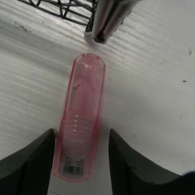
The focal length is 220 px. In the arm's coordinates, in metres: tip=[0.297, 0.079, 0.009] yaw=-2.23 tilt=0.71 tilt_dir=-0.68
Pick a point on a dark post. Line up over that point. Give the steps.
Dark post: pixel (114, 8)
Spot straight below the gripper: (81, 134)
Gap right in the picture: about 0.009 m
Gap up in the picture: about 0.057 m
Picture right, in the arm's axes = (cos(yaw), sin(yaw)) = (cos(-2.23), sin(-2.23)) = (-0.612, -0.790)
Picture up, in the arm's axes = (-sin(yaw), cos(yaw)) = (0.790, -0.612)
Move = gap right * picture right + gap up * picture up = 0.009 * (-0.612, -0.790) + 0.057 * (0.790, -0.612) = (0.040, -0.042) m
Target = tip + move = (0.297, 0.079) + (0.040, -0.042) = (0.337, 0.037) m
Length of the move = sqrt(0.040^2 + (-0.042)^2) = 0.058 m
Lined up before moving (within 0.02 m)? 0.058 >= 0.02, so no
